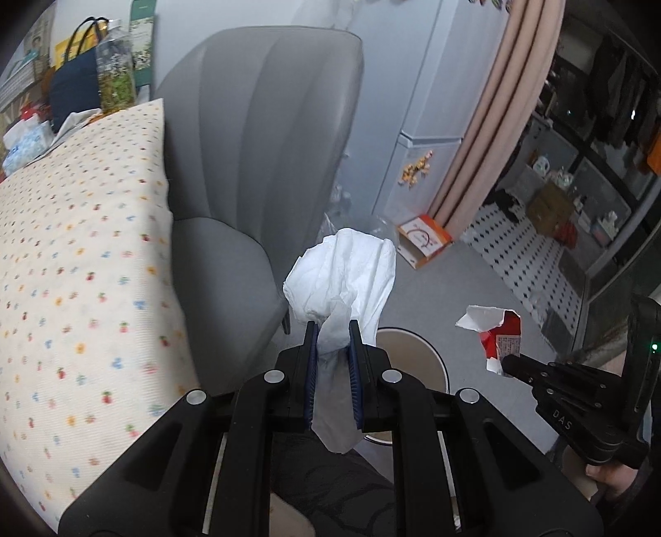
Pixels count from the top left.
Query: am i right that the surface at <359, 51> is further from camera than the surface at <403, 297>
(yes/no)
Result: no
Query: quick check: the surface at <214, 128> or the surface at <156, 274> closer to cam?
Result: the surface at <156, 274>
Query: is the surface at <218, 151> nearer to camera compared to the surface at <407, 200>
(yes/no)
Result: yes
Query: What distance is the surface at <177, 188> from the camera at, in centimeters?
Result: 50.3 cm
